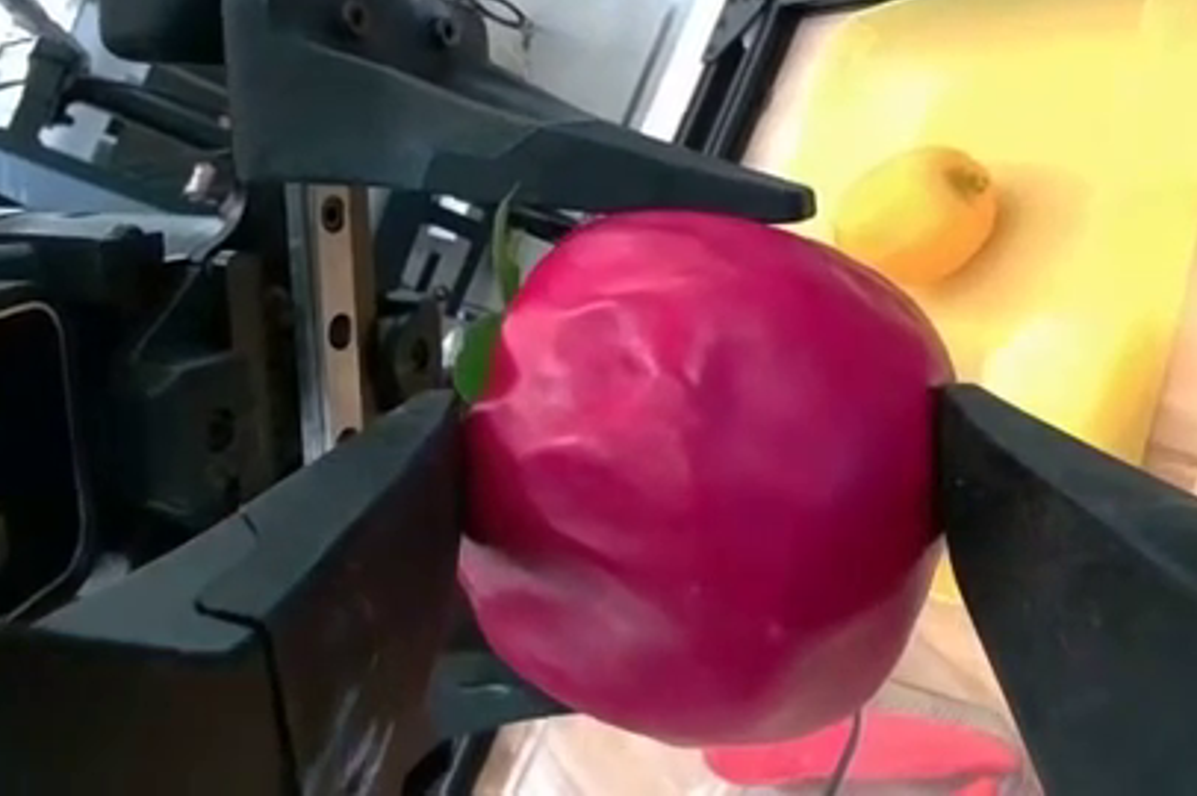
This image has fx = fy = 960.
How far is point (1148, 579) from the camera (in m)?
0.069
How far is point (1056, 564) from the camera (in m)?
0.080
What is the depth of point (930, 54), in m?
0.520
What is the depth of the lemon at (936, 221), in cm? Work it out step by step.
True size ≈ 6.2 cm
Endpoints: (862, 174), (979, 248)
Size in pixels = √((979 − 862)² + (248 − 174)²) = 138 px
Distance = focal length × true size / size in pixels = 960 × 6.2 / 138 = 43.1 cm
